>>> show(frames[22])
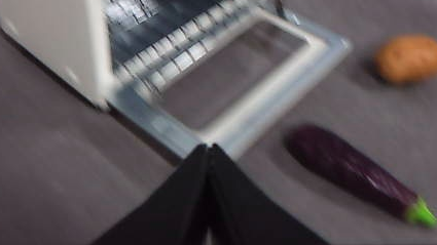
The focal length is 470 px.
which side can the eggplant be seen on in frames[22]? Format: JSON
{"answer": "right"}
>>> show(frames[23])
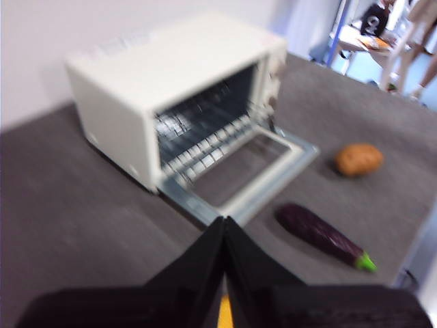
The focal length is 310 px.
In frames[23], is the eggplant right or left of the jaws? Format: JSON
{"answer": "right"}
